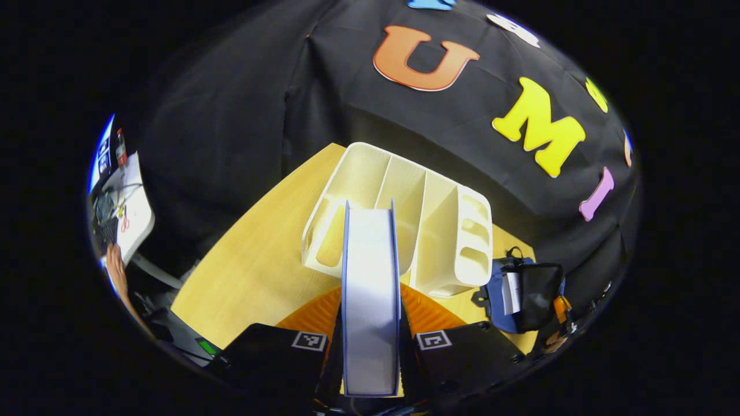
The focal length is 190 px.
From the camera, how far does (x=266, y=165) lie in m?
0.720

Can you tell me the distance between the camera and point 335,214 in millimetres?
408

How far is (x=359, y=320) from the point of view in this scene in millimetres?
97

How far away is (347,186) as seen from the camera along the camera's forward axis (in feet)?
1.389

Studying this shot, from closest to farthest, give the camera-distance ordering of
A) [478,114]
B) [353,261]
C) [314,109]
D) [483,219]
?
1. [353,261]
2. [483,219]
3. [478,114]
4. [314,109]

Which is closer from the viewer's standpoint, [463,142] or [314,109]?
[463,142]

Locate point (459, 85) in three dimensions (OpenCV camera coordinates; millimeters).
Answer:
(280, -442, 384)

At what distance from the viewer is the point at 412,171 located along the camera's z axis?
369mm

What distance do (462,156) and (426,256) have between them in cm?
39.9

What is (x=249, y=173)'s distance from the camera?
2.247ft

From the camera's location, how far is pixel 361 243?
0.438 ft

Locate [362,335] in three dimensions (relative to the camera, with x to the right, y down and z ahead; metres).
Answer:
(-0.004, 0.089, 0.090)

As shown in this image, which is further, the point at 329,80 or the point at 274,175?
the point at 274,175

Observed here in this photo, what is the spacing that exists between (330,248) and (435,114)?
535mm

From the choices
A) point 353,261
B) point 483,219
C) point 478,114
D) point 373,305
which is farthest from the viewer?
point 478,114

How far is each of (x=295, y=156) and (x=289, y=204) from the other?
1.505 feet

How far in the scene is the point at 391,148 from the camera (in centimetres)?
61.0

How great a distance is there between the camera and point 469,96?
400 millimetres

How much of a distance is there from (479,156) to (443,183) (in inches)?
11.17

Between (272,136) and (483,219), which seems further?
(272,136)

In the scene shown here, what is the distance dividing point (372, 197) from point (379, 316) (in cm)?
35.1

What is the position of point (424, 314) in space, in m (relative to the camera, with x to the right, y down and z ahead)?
(0.033, 0.071, 0.091)

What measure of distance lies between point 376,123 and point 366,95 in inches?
4.68
